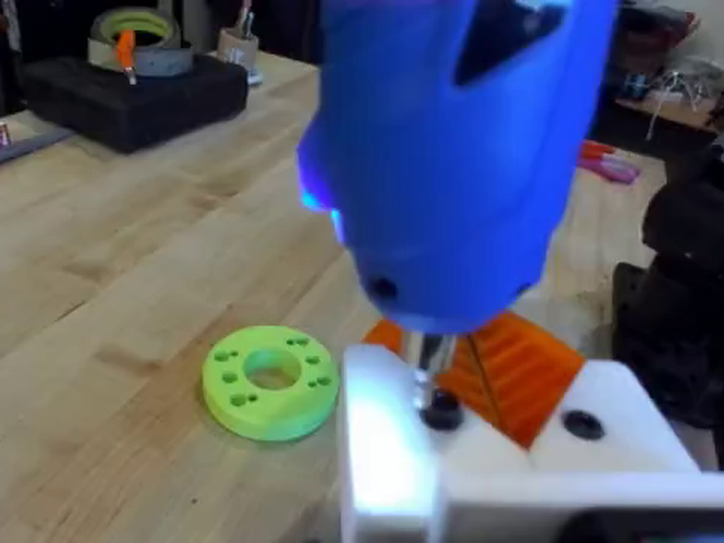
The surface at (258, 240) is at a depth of 51 cm.
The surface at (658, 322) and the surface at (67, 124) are 63 cm apart.
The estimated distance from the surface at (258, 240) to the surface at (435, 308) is 41 cm.
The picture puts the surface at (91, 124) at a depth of 59 cm.
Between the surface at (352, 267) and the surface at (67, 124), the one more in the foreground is the surface at (352, 267).
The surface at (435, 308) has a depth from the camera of 12 cm.
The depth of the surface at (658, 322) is 44 cm.
